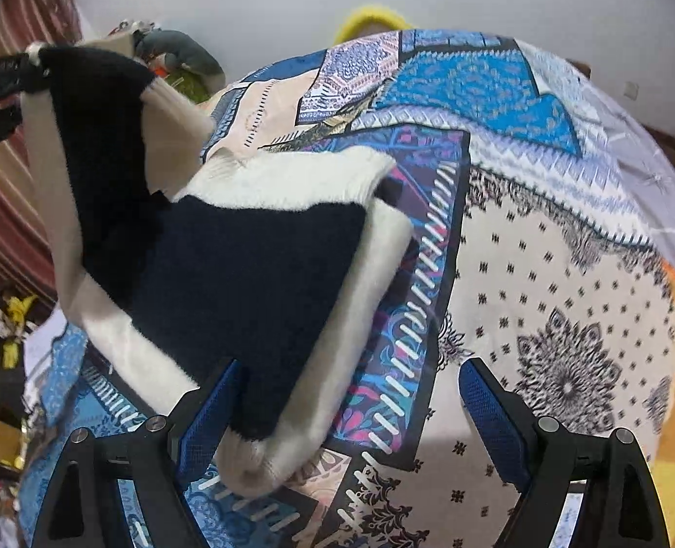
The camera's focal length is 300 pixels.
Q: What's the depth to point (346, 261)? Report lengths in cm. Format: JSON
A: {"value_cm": 14.4}
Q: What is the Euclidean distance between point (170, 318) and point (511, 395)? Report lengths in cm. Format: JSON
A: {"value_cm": 15.8}
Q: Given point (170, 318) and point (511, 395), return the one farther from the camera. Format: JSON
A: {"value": "point (170, 318)"}
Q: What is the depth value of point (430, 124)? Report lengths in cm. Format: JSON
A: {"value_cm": 25.8}
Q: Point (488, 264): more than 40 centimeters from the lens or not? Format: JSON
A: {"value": false}
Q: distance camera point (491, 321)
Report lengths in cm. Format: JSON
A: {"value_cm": 16.4}
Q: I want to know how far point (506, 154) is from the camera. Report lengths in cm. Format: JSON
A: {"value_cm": 24.1}
